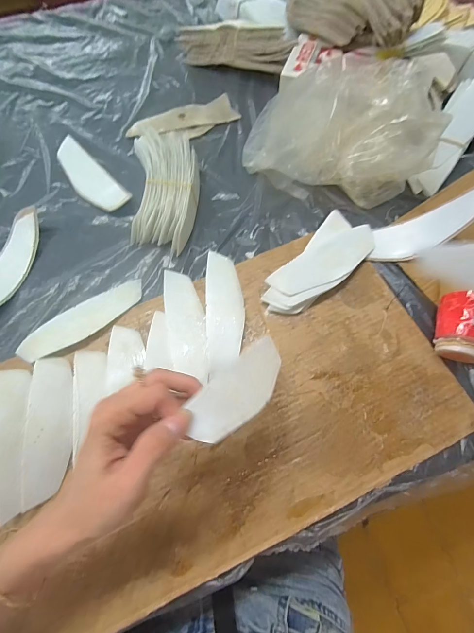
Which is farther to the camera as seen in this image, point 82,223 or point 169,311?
point 82,223

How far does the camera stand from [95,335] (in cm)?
38.1

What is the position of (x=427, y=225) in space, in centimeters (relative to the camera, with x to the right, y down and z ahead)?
(23.2, -11.1, 39.3)

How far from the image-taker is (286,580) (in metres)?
0.390

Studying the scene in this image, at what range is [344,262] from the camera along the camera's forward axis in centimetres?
38.8

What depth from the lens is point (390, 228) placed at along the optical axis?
414 mm

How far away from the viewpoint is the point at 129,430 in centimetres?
21.5

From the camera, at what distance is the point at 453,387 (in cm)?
35.0

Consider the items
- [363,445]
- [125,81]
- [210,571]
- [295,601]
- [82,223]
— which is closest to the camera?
[210,571]

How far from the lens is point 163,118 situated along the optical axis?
0.502 meters

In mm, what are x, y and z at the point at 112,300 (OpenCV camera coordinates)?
(-155, -20, 402)

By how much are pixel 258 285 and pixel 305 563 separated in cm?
36.0

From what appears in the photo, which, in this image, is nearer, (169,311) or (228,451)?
(228,451)

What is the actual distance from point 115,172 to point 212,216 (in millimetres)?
165

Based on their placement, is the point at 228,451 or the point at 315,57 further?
the point at 315,57

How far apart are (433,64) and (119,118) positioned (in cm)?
49.1

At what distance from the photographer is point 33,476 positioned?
314 mm

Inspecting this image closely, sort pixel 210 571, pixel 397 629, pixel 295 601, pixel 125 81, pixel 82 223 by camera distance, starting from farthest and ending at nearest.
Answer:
pixel 397 629
pixel 125 81
pixel 82 223
pixel 295 601
pixel 210 571

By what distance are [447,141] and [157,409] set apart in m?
0.522

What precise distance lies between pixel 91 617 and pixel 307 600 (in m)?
0.240

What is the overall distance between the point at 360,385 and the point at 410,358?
0.067 meters

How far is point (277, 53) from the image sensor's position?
501 mm

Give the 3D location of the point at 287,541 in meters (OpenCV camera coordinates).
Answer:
(0.048, 0.213, 0.304)
